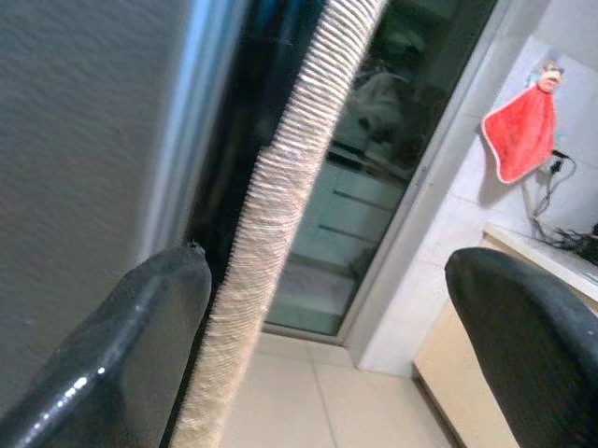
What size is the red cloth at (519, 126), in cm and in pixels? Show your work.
Physical size ≈ 19.8 cm
Endpoints: (505, 105), (542, 162)
Size in pixels = sqrt((542 - 505)^2 + (162 - 105)^2) = 68 px
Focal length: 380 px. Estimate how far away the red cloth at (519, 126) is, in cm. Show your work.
Distance = focal length * physical size / size in pixels = 380 * 19.8 / 68 = 110.6 cm
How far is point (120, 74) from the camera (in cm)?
9.5
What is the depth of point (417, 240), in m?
1.215
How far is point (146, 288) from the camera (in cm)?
7.0
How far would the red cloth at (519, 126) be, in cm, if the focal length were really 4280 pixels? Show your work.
Distance = focal length * physical size / size in pixels = 4280 * 19.8 / 68 = 1246.2 cm
